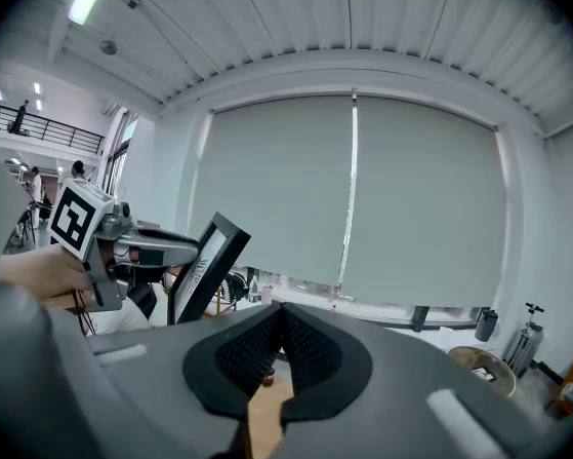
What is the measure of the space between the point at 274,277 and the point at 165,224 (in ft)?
4.767

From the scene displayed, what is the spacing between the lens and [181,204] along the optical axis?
159.4cm

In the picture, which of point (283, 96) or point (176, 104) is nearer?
point (283, 96)

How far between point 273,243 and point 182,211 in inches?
46.09

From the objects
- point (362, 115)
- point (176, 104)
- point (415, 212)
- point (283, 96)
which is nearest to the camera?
point (415, 212)

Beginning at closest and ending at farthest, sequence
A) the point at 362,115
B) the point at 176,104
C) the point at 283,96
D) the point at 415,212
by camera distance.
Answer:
the point at 415,212, the point at 362,115, the point at 283,96, the point at 176,104

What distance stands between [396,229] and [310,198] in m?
0.761

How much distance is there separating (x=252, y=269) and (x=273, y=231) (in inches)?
17.70

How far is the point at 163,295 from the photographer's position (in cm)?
113.0

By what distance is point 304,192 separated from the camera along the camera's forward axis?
1323mm

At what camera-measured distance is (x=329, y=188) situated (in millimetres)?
1265

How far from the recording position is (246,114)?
1.521 metres

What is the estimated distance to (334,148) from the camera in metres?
1.252

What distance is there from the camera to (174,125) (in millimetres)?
1642

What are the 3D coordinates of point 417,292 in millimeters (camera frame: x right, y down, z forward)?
(1106, 524, 1023)

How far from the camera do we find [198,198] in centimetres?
168.2

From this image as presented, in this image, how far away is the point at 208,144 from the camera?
166.7cm

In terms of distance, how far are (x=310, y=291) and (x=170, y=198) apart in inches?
74.66

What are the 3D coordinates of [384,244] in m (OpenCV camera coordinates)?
(0.794, 0.123, 1.127)

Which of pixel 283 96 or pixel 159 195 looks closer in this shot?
pixel 283 96

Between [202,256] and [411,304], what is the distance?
1564 millimetres

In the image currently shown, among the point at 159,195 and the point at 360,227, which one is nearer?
the point at 360,227

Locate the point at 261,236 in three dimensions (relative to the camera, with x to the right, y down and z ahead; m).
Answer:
(-0.230, 0.067, 1.435)
